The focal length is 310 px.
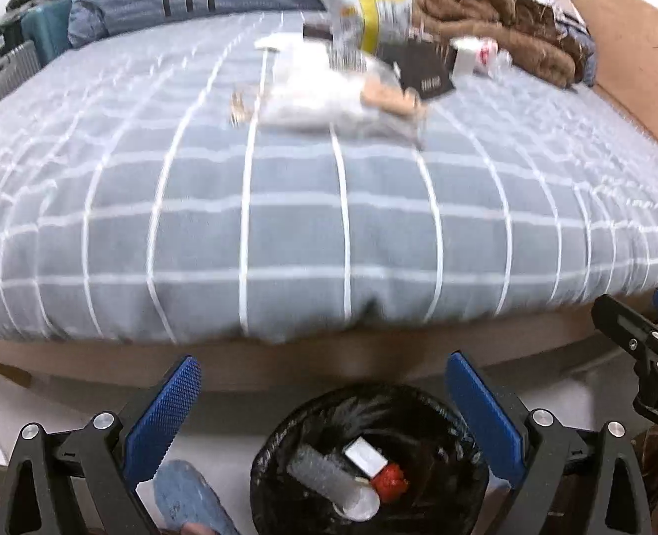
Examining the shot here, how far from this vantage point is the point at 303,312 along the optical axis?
140 millimetres

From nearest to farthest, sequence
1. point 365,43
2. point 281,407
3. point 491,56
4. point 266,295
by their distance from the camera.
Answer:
point 266,295, point 365,43, point 491,56, point 281,407

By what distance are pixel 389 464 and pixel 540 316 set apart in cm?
37.2

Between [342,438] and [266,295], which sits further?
[342,438]

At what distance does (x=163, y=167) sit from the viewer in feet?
0.483

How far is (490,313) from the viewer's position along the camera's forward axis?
0.549 feet

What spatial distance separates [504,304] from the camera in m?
0.164

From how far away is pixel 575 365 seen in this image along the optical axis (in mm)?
623

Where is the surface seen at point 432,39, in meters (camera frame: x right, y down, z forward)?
(0.118, -0.258, 0.259)

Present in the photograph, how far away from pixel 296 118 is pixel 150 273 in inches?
4.80

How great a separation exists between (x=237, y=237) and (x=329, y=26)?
24.6 cm

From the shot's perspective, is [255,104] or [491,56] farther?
[491,56]

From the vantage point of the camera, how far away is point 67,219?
131 millimetres

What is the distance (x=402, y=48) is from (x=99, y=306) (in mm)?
294

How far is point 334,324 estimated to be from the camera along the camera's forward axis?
0.487ft

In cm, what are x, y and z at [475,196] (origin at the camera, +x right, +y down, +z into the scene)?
(8.4, -4.1, 15.9)

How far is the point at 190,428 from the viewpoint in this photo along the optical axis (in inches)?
19.65

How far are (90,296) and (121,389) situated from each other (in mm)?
576

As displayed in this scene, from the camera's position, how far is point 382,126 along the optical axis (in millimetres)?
169

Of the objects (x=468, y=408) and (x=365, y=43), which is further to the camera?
(x=365, y=43)

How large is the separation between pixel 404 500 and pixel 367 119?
0.524 meters

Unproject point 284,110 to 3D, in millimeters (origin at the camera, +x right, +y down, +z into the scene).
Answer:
(-27, -97, 170)

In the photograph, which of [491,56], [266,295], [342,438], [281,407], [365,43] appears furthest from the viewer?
[281,407]
